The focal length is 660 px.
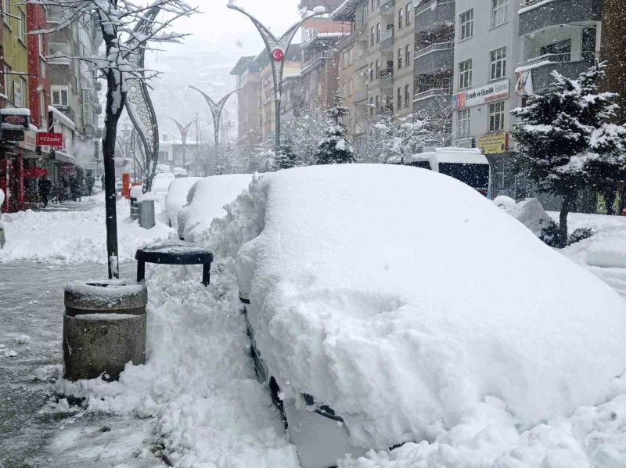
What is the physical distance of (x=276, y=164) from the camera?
64.2 feet

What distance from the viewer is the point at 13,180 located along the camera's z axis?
1056 inches

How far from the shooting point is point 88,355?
4.62 metres

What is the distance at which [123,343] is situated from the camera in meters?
4.70

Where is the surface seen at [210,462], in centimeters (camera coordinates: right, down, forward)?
(-53, 117, 341)

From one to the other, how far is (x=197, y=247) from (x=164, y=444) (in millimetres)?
1959

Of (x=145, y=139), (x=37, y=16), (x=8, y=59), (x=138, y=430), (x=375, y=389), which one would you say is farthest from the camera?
(x=37, y=16)

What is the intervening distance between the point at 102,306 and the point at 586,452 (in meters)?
3.33

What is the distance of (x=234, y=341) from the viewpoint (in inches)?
189

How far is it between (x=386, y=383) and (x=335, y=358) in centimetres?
24

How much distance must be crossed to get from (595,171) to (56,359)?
13.3 meters

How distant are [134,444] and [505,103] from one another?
30280 millimetres

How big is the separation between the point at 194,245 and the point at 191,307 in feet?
1.68

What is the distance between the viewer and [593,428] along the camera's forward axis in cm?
257

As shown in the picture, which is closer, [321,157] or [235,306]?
[235,306]

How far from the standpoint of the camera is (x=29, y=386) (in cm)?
488

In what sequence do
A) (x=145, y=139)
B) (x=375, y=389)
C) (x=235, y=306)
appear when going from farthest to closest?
1. (x=145, y=139)
2. (x=235, y=306)
3. (x=375, y=389)

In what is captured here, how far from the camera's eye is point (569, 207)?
51.8ft

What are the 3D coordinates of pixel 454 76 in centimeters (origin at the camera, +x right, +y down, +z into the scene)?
(781, -872, 3678)

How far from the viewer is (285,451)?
11.1 feet

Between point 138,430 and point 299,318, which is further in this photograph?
point 138,430

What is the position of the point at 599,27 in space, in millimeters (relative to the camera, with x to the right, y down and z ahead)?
(11545, -8332, 26766)

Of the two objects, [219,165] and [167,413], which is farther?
[219,165]
